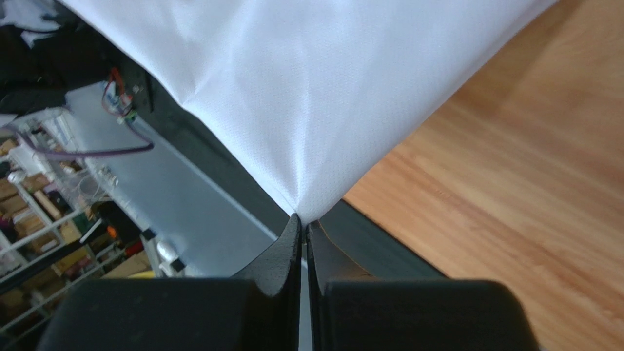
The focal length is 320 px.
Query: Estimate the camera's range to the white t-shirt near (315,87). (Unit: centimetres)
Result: Close to 14.0 centimeters.
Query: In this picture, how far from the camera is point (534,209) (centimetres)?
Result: The depth is 17.0 centimeters.
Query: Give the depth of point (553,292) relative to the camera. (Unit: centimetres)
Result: Looks like 18.8 centimeters.
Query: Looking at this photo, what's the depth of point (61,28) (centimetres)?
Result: That's 36.3 centimeters.
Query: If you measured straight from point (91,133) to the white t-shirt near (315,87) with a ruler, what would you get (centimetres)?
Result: The distance is about 69.2 centimeters.
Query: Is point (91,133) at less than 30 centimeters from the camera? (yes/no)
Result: no
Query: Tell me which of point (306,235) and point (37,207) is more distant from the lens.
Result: Farther: point (37,207)
